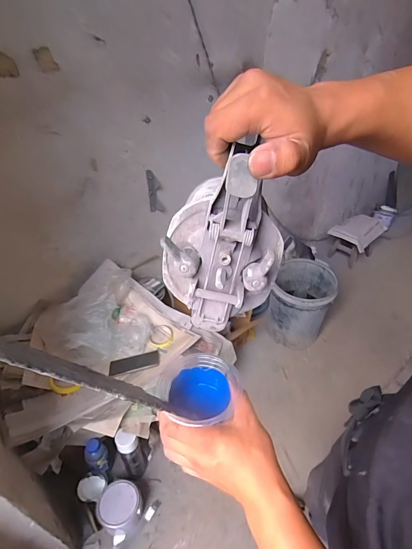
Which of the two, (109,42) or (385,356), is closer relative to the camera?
(109,42)

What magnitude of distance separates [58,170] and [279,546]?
111.3 centimetres

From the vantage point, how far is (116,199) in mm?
1243

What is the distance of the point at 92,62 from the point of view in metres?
0.97

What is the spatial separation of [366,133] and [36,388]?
1.05 meters

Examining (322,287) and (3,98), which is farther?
(322,287)

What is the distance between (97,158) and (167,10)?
48.2cm

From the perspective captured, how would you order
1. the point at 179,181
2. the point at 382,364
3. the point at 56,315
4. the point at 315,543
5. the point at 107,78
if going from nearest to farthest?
1. the point at 315,543
2. the point at 107,78
3. the point at 56,315
4. the point at 179,181
5. the point at 382,364

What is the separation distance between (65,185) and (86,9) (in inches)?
18.68

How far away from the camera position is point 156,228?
54.93 inches

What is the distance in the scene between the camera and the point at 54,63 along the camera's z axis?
919mm

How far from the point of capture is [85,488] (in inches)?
42.75

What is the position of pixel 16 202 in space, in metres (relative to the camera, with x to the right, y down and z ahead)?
(-0.568, -0.213, 1.055)

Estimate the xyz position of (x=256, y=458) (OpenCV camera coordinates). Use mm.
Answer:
(51, 181, 306)

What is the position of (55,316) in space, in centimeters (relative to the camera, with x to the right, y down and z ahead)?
(-49.2, 14.7, 112.5)

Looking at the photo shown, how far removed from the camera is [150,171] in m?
1.26

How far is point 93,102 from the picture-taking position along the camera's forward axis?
1034 mm

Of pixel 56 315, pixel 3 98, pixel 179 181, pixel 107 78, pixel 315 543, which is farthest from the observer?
pixel 179 181

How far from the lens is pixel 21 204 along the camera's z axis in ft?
3.50

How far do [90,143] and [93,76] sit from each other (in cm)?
18.9

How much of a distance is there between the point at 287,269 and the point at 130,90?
1.04 meters

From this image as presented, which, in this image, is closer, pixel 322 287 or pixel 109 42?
pixel 109 42

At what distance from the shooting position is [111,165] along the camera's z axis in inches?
46.09
